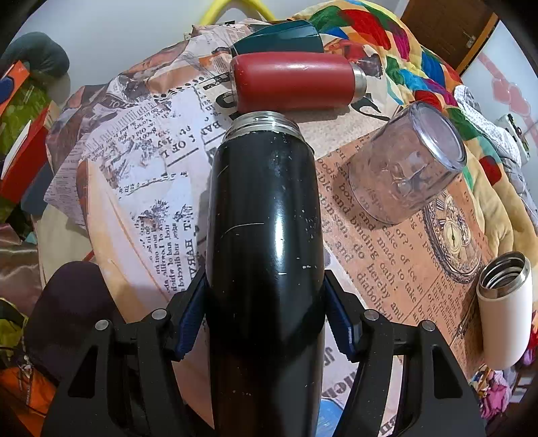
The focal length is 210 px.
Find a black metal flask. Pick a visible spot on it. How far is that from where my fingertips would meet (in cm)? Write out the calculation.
Where the fingertips would meet: at (263, 279), depth ≈ 12.9 cm
Black metal flask: at (264, 264), depth ≈ 8.2 cm
Forward = object depth - fingertip depth = 8.2 - 12.9 = -4.7 cm
Right of the fingertips ≈ 0.0 cm
Down from the fingertips ≈ -2.0 cm
Total distance = √(forward² + right² + down²) = √((-4.7)² + 0.0² + (-2.0)²) = 5.1 cm
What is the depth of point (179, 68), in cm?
29.1
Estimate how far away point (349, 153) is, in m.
0.168
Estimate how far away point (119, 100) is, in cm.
26.4
